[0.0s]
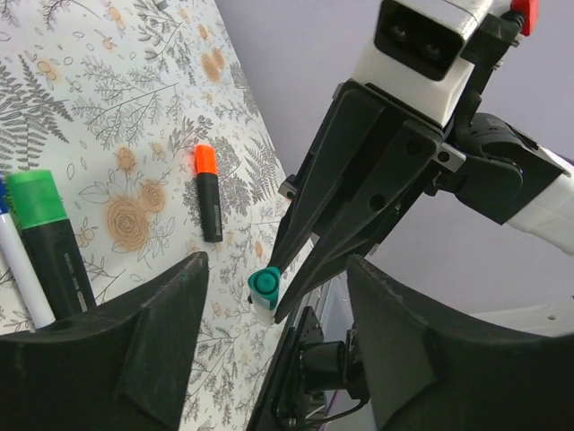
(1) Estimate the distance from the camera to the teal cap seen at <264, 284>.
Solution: The camera depth at the teal cap seen at <264, 284> is 13.1cm.
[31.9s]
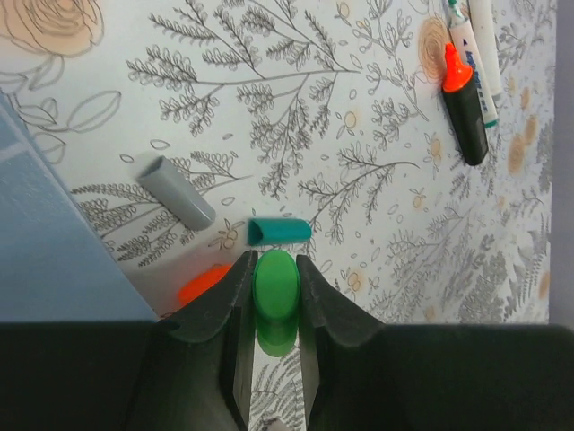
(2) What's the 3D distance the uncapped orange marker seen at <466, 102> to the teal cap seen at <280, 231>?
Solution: Between the uncapped orange marker seen at <466, 102> and the teal cap seen at <280, 231>, the distance is 17.3cm.
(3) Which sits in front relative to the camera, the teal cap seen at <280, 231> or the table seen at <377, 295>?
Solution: The teal cap seen at <280, 231> and the table seen at <377, 295> differ in depth, and the closer of them is the teal cap.
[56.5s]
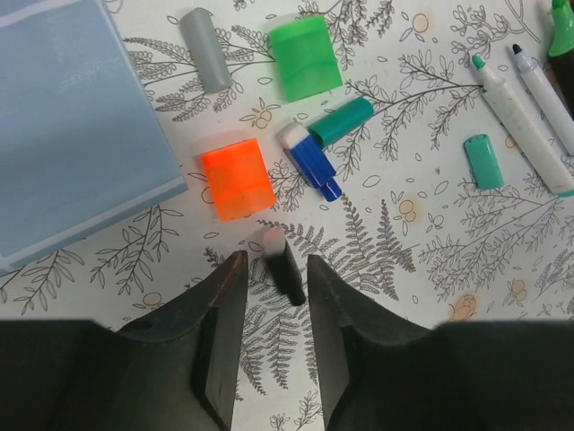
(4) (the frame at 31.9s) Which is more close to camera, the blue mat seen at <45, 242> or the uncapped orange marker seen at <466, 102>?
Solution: The nearer to the camera, of the blue mat seen at <45, 242> and the uncapped orange marker seen at <466, 102>, is the blue mat.
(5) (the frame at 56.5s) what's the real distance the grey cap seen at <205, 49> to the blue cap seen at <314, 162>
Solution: A string stretched from the grey cap seen at <205, 49> to the blue cap seen at <314, 162> would measure 6.5cm.
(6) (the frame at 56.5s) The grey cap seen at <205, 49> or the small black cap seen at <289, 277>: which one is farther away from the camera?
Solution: Of the grey cap seen at <205, 49> and the small black cap seen at <289, 277>, the camera is farther from the small black cap.
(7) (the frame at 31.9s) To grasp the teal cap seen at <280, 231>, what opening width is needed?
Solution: The physical width of the teal cap seen at <280, 231> comes out to 1.3cm.
